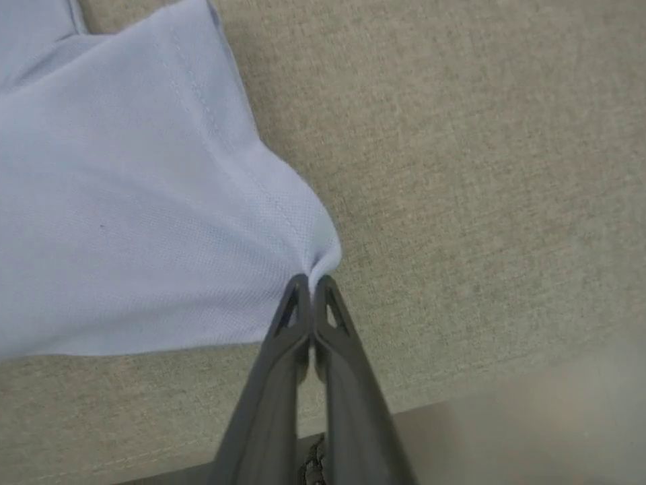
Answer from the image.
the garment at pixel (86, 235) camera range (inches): 5.2
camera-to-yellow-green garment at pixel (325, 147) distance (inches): no yellow-green garment visible
